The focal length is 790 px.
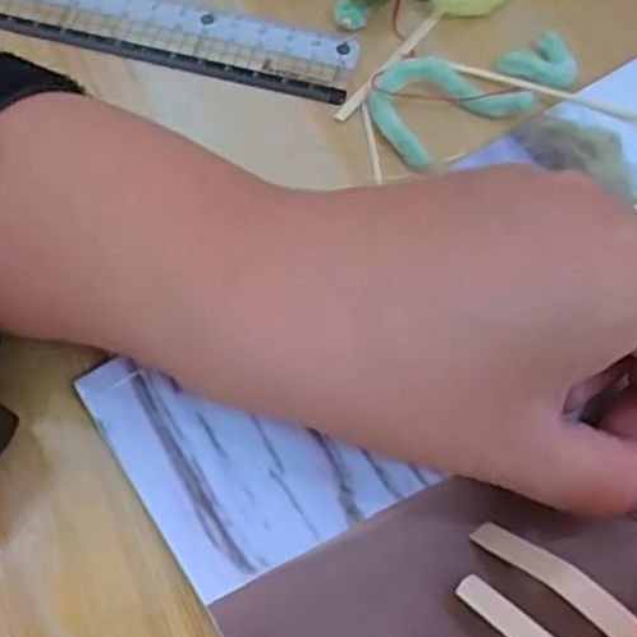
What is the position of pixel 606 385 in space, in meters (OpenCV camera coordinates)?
(0.077, 0.018, 0.214)

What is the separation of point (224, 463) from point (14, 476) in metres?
0.057

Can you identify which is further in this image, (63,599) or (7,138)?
(63,599)

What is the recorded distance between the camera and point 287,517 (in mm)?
202

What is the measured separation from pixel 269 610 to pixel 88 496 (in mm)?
56

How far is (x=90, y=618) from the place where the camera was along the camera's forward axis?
0.638 ft

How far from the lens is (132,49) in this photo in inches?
10.74

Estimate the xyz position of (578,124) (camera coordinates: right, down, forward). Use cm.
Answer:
(8.4, -6.3, 25.8)

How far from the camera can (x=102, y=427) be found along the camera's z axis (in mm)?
206

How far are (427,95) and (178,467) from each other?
0.481 ft

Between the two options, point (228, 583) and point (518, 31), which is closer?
point (228, 583)

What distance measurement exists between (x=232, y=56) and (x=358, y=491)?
0.156 meters

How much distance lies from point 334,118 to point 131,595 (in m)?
0.162

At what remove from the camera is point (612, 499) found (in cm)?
18.8

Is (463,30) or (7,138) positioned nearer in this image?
(7,138)

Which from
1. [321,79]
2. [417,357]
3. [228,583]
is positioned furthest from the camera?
[321,79]

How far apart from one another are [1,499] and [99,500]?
27 mm

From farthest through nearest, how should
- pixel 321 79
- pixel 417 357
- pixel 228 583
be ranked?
pixel 321 79 > pixel 228 583 > pixel 417 357

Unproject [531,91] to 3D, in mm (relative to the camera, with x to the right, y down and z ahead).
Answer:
(70, -75, 262)

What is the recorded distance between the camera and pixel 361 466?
8.22 inches

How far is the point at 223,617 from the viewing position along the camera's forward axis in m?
0.190

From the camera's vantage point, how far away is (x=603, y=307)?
0.161m

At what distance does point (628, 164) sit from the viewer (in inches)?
9.94
